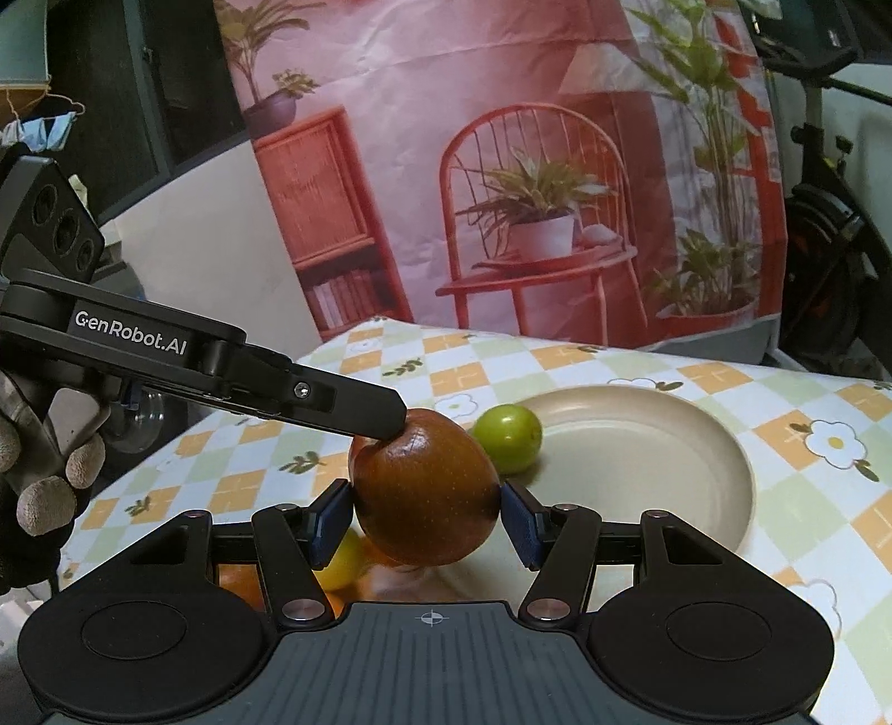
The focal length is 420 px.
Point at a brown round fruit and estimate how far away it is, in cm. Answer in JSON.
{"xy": [425, 489], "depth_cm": 12.9}
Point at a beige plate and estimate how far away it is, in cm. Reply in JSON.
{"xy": [624, 452], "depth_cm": 24.9}
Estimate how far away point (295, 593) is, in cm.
6.1
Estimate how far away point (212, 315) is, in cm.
118.3
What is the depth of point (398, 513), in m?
0.130
